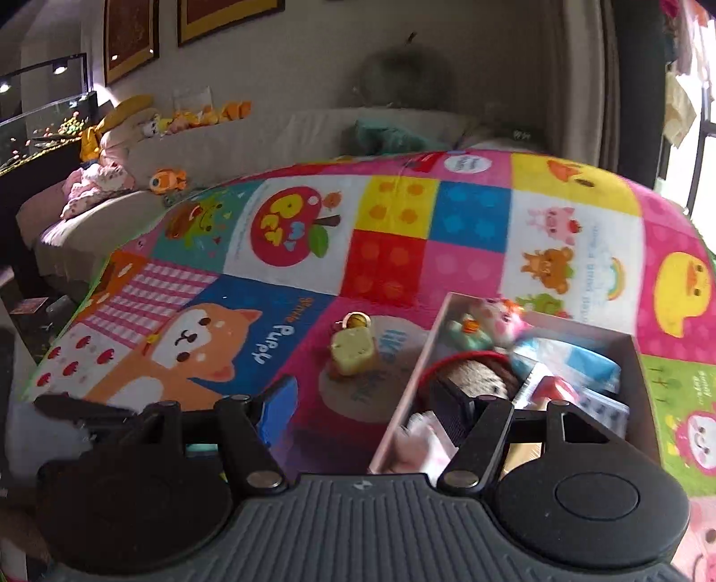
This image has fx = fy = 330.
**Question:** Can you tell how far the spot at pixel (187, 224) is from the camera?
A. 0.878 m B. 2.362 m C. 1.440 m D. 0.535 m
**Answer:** D

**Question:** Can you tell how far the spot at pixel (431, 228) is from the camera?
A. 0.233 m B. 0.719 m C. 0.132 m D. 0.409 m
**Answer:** D

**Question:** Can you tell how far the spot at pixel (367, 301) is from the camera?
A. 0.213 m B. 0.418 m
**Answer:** B

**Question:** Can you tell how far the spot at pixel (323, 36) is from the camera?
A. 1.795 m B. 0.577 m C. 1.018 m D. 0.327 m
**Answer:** C

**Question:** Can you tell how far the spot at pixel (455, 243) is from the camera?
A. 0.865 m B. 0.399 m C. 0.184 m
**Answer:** B

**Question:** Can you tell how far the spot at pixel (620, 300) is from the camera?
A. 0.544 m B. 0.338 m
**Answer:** B

